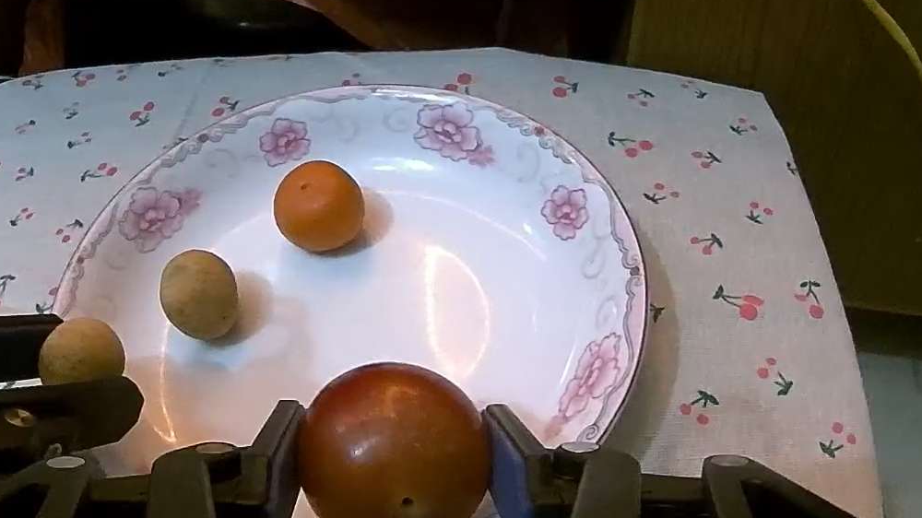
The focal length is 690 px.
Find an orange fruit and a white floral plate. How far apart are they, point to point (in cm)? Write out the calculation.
Orange fruit: pixel (318, 200), depth: about 22.5 cm
White floral plate: pixel (497, 263), depth: about 22.4 cm
Gap in the image plane: about 6.3 cm
Depth gap = 22.5 - 22.4 = 0.1 cm
Straight-line distance = sqrt(gap in the image plane^2 + depth gap^2) = sqrt(6.3^2 + 0.1^2) = 6.3 cm
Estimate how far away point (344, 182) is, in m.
0.227
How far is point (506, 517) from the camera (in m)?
0.106
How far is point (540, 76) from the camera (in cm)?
29.4
